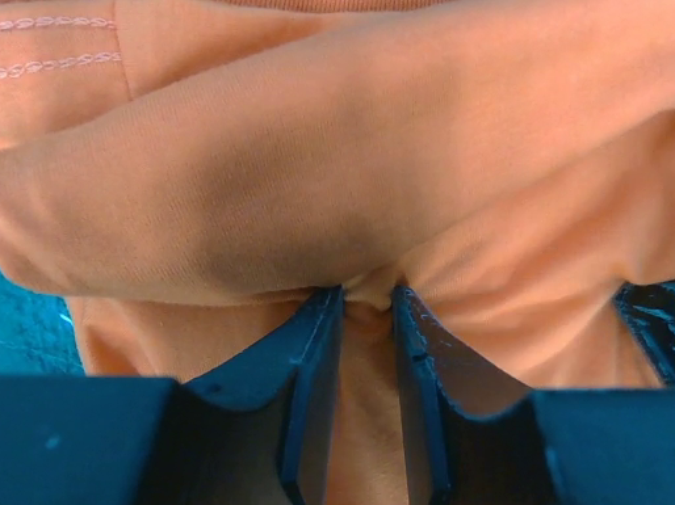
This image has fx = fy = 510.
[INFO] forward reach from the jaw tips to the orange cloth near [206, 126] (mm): 6
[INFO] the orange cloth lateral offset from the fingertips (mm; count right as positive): -33
